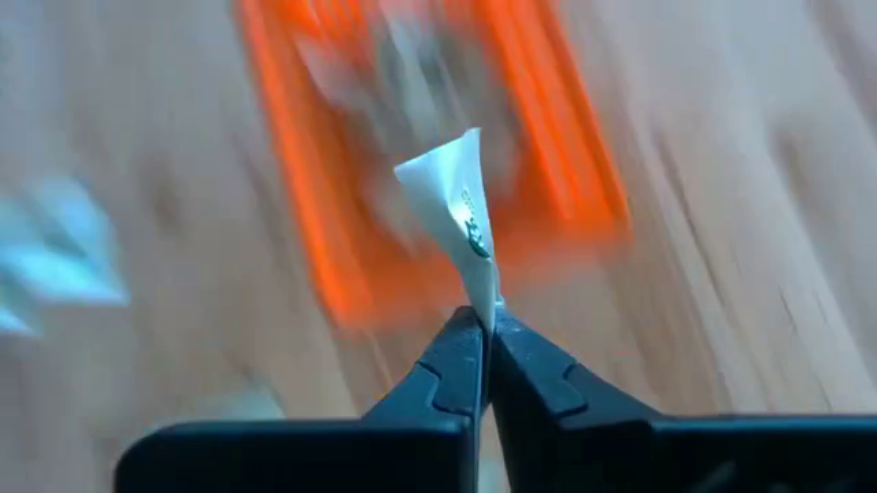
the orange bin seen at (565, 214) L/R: Right
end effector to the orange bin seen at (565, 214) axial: 10.4cm
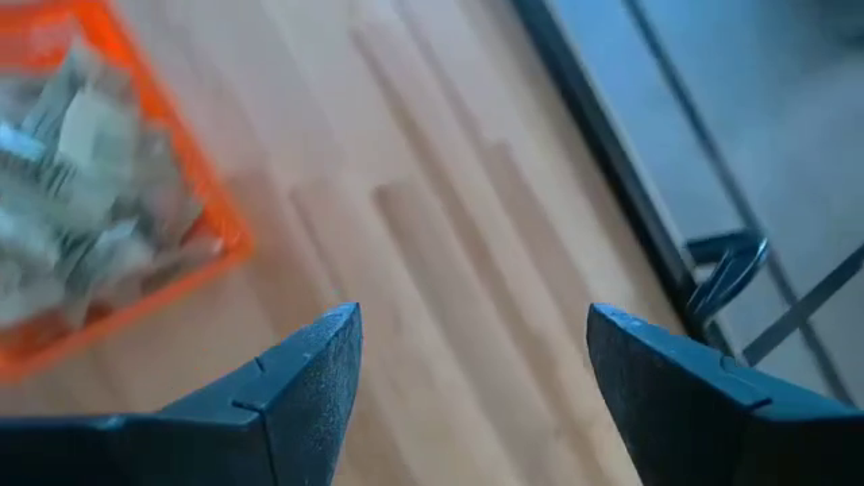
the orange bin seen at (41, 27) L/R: Left
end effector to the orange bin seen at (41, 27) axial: 13.2cm
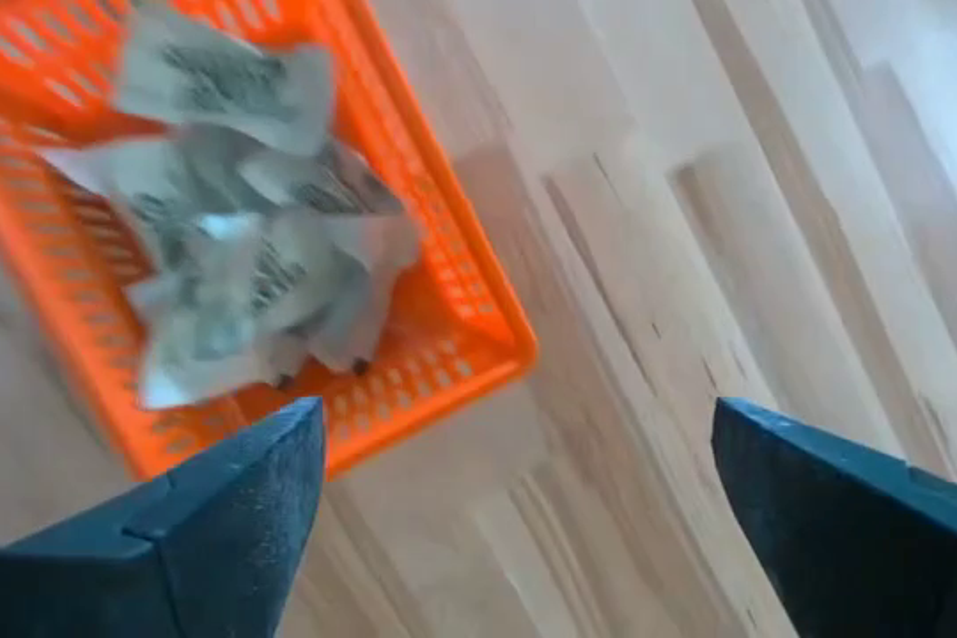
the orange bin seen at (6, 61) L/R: Left
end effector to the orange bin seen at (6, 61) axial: 7.9cm
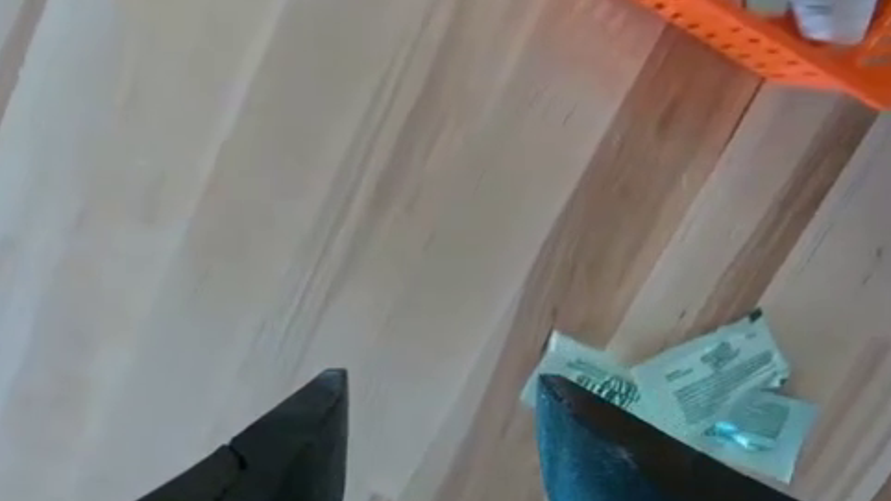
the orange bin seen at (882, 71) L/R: Right
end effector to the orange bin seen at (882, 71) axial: 10.2cm
